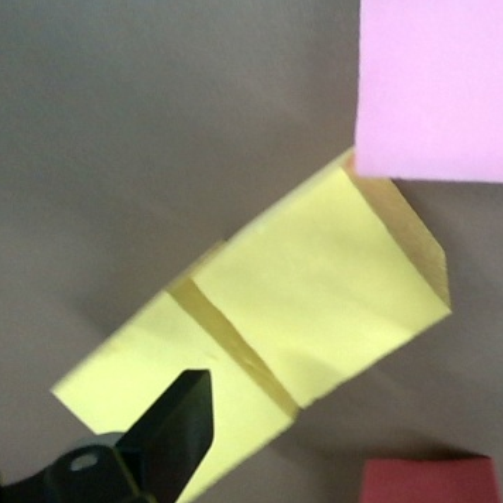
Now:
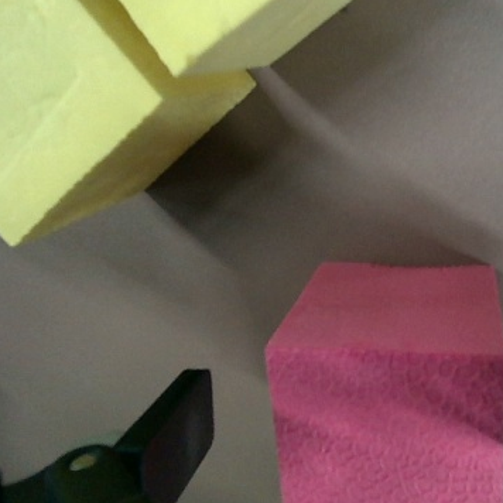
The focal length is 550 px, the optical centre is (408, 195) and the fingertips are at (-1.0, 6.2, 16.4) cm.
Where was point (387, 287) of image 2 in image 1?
[423, 488]
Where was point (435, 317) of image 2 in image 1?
out of view
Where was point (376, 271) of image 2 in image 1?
[410, 469]
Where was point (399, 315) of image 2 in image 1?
out of view
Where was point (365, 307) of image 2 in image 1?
out of view
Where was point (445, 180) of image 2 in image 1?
[457, 403]
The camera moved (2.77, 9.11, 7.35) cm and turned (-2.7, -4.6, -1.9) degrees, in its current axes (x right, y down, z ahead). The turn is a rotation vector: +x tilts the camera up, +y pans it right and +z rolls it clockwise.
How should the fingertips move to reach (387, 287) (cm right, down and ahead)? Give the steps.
Same point in image 1: (423, 488)
Lens distortion: small
With the camera's turn undone = (423, 488) rotated by (2.7, 4.6, 1.9) degrees = (457, 458)
Disparity in y = 458 - 287 = 171 px
Pixels from centre = 458 - 195 = 263 px
Depth = (focal length * move down - pixels from centre * move ahead) / disparity = (550 * 9.11 - 263 * 7.35) / 171 = (5010.5 - 1933.05) / 171 = 3077.45 / 171 = 18.0 cm
Right of the camera = (x - centre x) * depth / focal length = (387 - 408) * 18.0 / 550 = -0.7 cm
Down from the camera = (y - centre y) * depth / focal length = (287 - 195) * 18.0 / 550 = 3.0 cm
From the fingertips = (right, down, depth) - fingertips = (-0.7, 3.0, 18.0) - (-1.0, 6.2, 16.4) = (0.3, -3.2, 1.6) cm
If I closed now, would that point be between the fingertips? no
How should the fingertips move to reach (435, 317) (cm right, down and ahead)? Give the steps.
Same point in image 1: out of view, so can't triangulate
Depth by eye ≈ 14.9 cm
Right of the camera = (x - centre x) * depth / focal length = (435 - 408) * 14.9 / 550 = 0.7 cm
Down from the camera = (y - centre y) * depth / focal length = (317 - 195) * 14.9 / 550 = 3.3 cm
From the fingertips = (right, down, depth) - fingertips = (0.7, 3.3, 14.9) - (-1.0, 6.2, 16.4) = (1.7, -2.9, -1.5) cm
If I closed now, would that point be between the fingertips? no
